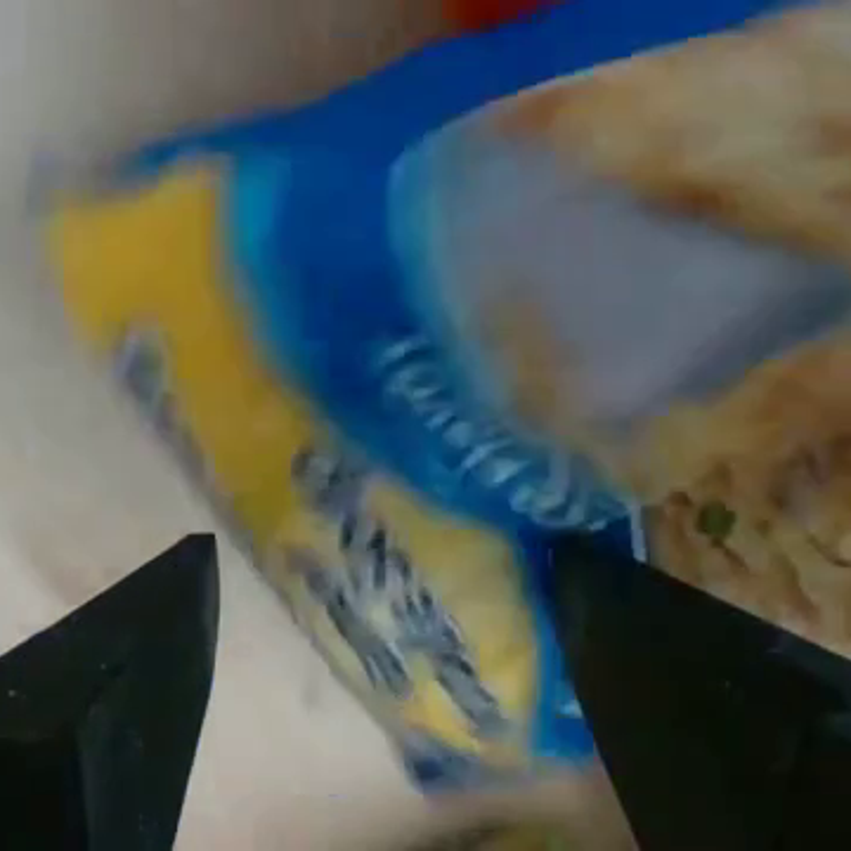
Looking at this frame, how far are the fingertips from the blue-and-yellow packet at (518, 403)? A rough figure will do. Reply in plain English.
The gap from the gripper tips to the blue-and-yellow packet at (518, 403) is around 28 mm.

